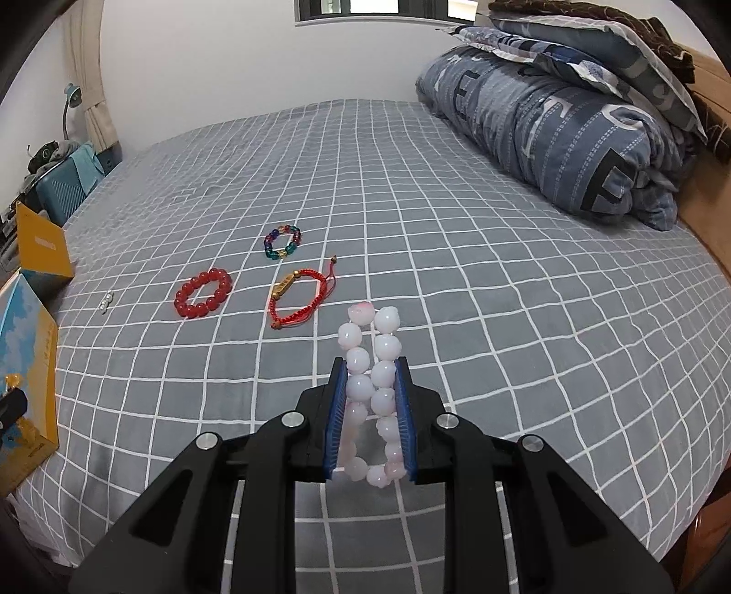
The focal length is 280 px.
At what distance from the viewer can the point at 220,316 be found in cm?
25.0

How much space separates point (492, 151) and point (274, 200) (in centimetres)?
51.3

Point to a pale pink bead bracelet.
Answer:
(370, 366)

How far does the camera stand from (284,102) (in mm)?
867

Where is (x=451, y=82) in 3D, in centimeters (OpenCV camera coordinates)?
(22.5, -61.5, 61.1)

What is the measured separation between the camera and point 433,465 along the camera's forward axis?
6.0 cm

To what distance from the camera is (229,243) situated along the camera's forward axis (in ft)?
1.151

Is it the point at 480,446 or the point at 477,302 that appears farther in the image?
the point at 477,302

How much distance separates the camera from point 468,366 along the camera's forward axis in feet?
0.692

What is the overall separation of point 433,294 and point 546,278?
13.6 centimetres

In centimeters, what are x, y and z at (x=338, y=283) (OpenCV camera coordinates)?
(-3.4, -1.4, 28.0)

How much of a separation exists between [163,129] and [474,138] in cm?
125.2

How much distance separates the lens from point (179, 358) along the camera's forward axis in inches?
8.37

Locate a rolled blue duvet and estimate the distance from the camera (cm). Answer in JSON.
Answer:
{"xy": [562, 133], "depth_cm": 32.4}

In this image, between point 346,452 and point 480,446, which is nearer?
point 480,446

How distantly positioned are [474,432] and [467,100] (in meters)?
0.760

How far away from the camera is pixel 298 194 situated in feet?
1.522

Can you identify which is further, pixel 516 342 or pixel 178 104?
pixel 178 104

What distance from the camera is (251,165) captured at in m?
0.611
